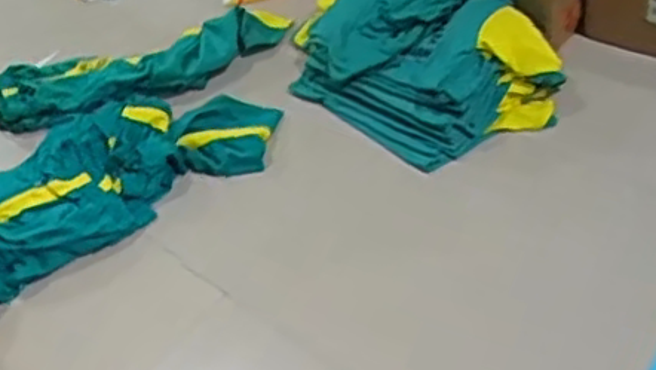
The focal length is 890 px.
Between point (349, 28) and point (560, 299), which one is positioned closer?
point (560, 299)

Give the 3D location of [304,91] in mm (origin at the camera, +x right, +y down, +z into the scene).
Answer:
(-47, -193, 1839)

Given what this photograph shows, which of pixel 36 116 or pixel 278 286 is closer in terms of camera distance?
pixel 278 286

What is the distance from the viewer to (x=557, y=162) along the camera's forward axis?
5.420 ft

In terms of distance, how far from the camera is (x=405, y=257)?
158.7cm

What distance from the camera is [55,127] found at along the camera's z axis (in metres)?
1.816

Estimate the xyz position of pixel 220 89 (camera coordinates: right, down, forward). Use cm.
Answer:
(-22.4, -19.8, 186.7)

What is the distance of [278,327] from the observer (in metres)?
1.498

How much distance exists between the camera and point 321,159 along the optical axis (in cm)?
172.1

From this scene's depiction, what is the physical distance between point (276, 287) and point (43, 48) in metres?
0.980

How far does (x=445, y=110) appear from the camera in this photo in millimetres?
1654

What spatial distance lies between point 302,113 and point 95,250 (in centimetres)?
49.4

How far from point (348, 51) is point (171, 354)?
704mm

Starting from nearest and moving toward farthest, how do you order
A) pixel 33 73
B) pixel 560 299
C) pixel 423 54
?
pixel 560 299 → pixel 423 54 → pixel 33 73

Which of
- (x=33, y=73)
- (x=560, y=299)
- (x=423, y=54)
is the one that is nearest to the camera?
(x=560, y=299)

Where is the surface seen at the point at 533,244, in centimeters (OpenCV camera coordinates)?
(36.4, 10.5, 157.6)

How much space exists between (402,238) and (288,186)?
242 millimetres

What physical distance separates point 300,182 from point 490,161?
35.8 cm

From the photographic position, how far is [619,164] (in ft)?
5.374

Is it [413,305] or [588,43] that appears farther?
[588,43]

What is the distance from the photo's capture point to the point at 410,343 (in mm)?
1490

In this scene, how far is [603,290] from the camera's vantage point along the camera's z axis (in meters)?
1.514

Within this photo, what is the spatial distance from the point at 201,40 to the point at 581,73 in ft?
2.552
